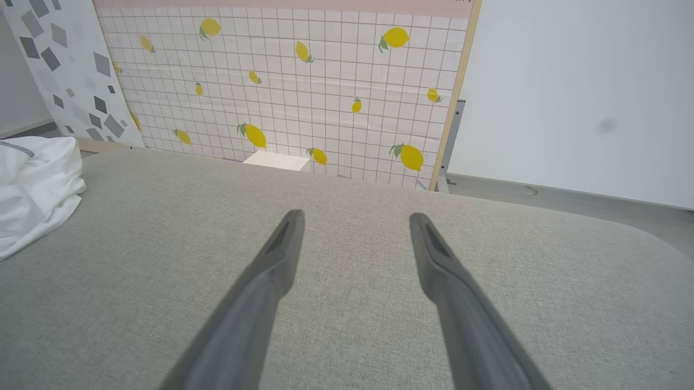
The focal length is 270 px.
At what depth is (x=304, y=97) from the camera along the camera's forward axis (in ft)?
2.957

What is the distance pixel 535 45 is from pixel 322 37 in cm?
67.5

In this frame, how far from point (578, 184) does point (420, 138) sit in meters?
0.693

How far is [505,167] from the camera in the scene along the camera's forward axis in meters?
1.058

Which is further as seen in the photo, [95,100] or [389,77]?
[95,100]

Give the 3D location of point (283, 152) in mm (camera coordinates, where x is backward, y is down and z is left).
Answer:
(-1035, -160, 245)

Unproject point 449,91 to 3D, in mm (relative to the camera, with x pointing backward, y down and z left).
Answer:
(-793, -306, -305)

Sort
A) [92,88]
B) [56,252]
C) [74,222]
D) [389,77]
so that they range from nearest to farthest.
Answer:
1. [56,252]
2. [74,222]
3. [389,77]
4. [92,88]

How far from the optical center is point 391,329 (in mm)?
231

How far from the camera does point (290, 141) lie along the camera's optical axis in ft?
3.295

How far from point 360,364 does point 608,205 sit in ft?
4.417

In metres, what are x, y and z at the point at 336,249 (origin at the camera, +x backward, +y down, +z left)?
(-0.307, 0.064, 0.012)

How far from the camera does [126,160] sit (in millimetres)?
491

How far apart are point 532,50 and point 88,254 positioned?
116.8 cm

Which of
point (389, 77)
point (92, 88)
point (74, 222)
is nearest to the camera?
point (74, 222)

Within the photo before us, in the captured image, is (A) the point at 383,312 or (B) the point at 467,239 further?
(B) the point at 467,239

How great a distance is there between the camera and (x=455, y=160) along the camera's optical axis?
3.578 ft

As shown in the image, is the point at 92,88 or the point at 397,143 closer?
the point at 397,143

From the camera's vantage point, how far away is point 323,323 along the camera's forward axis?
23.3cm

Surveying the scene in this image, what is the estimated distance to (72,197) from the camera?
0.357 m

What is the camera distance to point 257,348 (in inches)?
2.64

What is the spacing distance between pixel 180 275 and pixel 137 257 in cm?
6.4

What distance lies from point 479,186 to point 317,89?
0.774 metres
